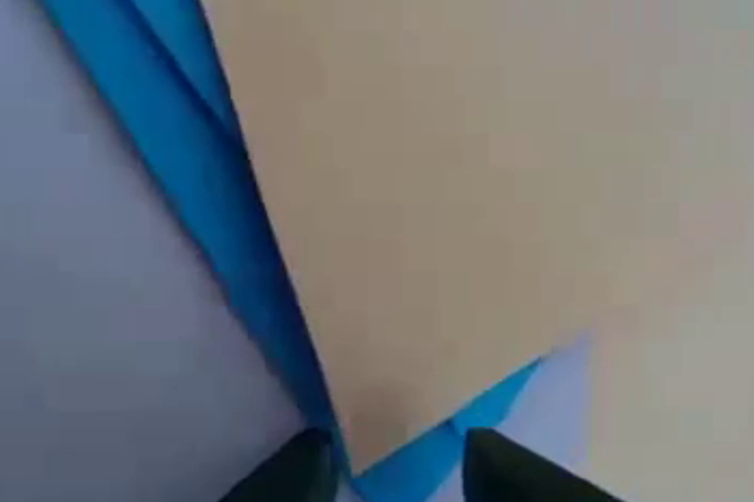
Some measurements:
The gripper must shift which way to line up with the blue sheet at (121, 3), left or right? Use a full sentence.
Relative to the end effector, the blue sheet at (121, 3) falls on the left.
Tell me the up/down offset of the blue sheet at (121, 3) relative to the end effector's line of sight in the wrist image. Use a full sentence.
In the eye-in-hand camera, the up/down gap between the gripper's aim and the blue sheet at (121, 3) is 65 millimeters up.
